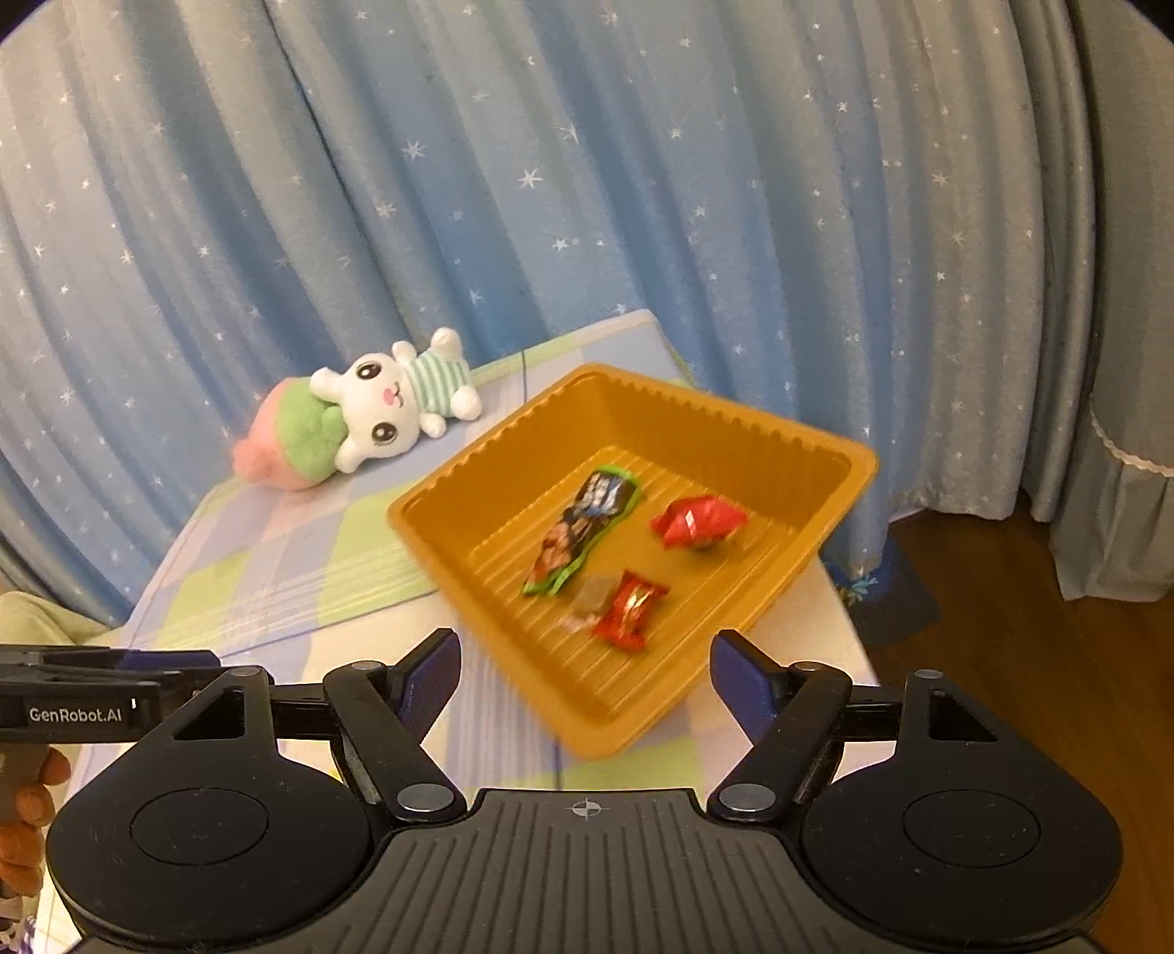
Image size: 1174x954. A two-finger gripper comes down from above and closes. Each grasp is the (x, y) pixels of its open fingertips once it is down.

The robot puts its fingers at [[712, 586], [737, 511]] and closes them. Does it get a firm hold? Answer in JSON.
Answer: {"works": true}

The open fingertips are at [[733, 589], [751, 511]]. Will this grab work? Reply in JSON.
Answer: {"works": false, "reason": "slips"}

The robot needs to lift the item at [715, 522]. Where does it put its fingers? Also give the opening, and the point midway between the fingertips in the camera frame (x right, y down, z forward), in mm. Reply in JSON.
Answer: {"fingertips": [[664, 594], [733, 503]], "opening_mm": 82, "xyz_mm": [73, 24, 340]}

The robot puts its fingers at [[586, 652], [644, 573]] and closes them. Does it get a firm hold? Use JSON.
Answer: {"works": true}

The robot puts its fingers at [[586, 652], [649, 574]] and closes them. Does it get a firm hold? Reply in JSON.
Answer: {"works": true}

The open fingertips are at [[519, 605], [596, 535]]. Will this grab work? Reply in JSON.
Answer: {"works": false, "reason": "finger_hits_object"}

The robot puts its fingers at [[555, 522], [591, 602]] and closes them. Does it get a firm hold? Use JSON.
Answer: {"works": false, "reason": "blocked"}

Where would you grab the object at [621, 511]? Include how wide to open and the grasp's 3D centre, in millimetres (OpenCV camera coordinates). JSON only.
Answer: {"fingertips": [[569, 490], [610, 557]], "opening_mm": 87, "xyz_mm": [3, 10, 399]}

